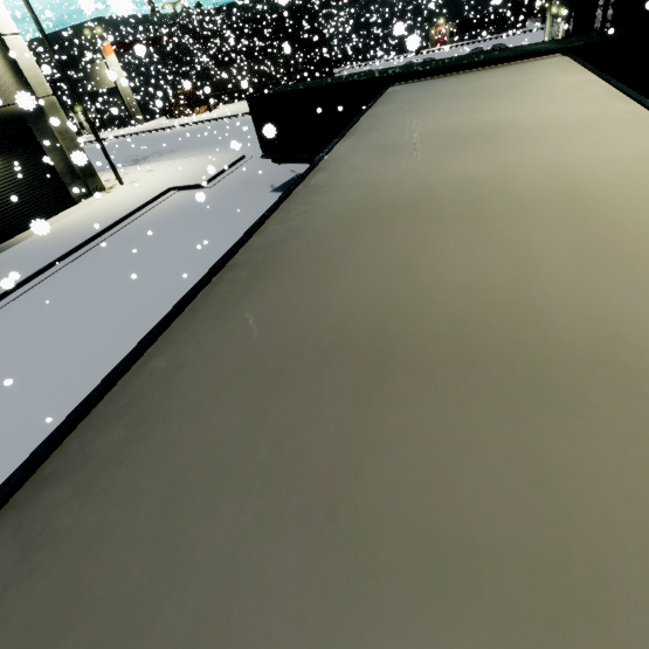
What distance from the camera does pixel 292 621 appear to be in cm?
82

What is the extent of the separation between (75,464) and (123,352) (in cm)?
846

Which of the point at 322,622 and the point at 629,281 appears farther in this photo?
the point at 629,281

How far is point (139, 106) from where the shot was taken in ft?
149

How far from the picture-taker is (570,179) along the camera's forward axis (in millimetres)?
2139

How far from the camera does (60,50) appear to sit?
43546mm

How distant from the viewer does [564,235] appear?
67.3 inches

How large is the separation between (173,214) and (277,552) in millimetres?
17282

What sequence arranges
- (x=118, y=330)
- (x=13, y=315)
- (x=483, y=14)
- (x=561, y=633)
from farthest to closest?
(x=483, y=14) > (x=13, y=315) > (x=118, y=330) > (x=561, y=633)

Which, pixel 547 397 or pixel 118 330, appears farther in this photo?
pixel 118 330

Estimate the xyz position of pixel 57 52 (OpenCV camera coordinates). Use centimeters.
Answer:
(-3222, -3302, 4374)

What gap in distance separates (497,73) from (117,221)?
1592cm

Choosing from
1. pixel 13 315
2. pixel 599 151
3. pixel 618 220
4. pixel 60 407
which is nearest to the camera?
pixel 618 220

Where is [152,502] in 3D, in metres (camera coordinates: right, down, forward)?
(-0.49, 0.50, 1.10)

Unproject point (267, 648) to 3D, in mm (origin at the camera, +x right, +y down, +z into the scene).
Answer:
(-116, 653, 796)

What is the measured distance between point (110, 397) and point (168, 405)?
0.29 meters

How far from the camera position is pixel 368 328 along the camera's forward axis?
149cm

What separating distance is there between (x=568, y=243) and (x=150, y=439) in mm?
1874

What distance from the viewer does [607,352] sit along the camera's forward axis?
1.17 meters

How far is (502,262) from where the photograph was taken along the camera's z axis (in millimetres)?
1644

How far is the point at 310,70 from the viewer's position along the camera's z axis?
46061 mm

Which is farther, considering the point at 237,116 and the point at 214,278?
the point at 237,116

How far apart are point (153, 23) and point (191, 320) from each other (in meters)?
63.3
